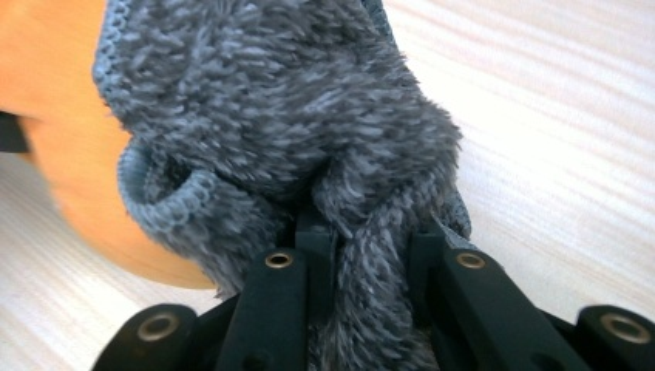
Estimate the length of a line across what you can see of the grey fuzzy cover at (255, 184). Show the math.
Physical span ≈ 8.3 cm
Edges: (121, 184), (453, 184)
Span in pixels = 453 − 121 = 332 px
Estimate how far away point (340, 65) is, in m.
0.076
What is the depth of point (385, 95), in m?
0.076
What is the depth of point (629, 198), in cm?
15.5
